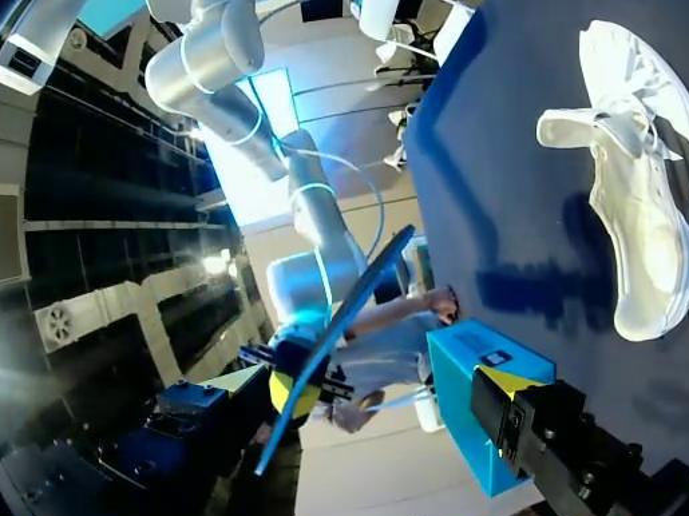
line length the surface at (x=206, y=368) to the surface at (x=426, y=413) ... 3.90 m
depth reading for the surface at (x=206, y=368) ... 4.31 m
the surface at (x=166, y=207) distance from lens ... 4.12 m
